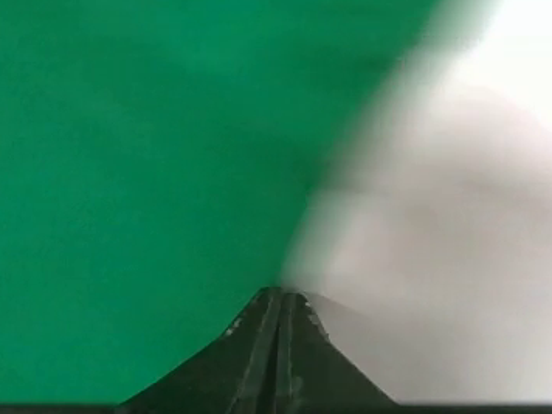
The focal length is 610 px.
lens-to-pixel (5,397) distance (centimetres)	18.9
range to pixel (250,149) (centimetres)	14.5
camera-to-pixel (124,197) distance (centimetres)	15.8
